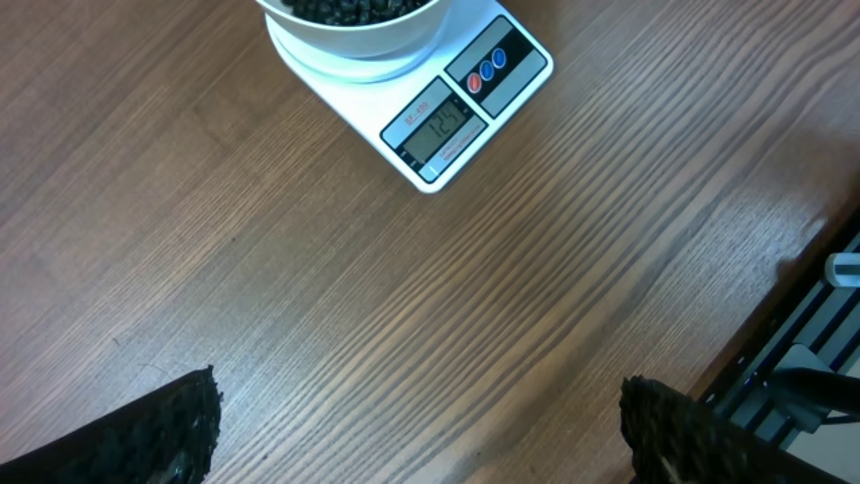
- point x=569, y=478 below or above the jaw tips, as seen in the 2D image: below
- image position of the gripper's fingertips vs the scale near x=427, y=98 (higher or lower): lower
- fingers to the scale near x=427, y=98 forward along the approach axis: 276 millimetres
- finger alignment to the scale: left: 3 millimetres, then up: 25 millimetres
